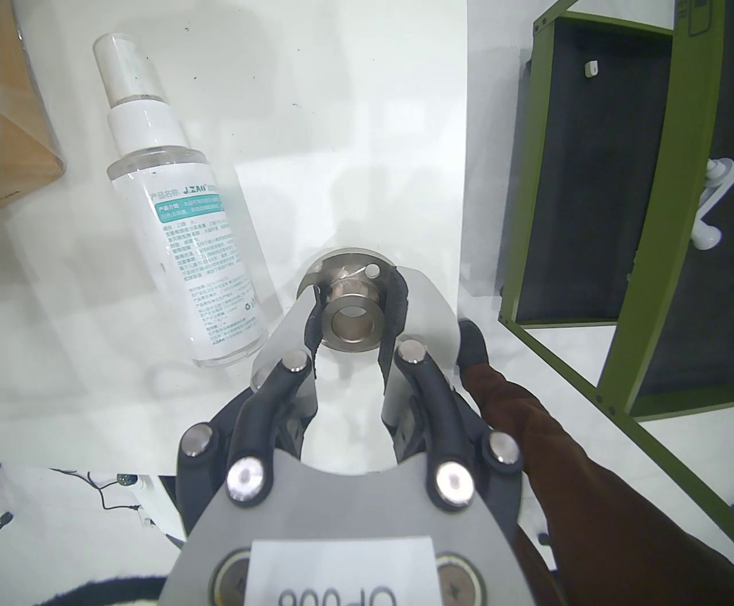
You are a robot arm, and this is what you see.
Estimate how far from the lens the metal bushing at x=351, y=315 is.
I'd estimate 5.1 inches.
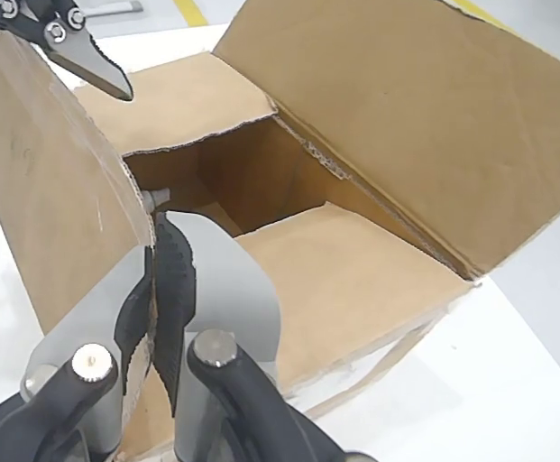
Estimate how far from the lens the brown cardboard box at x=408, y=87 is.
I'd estimate 13.1 inches.
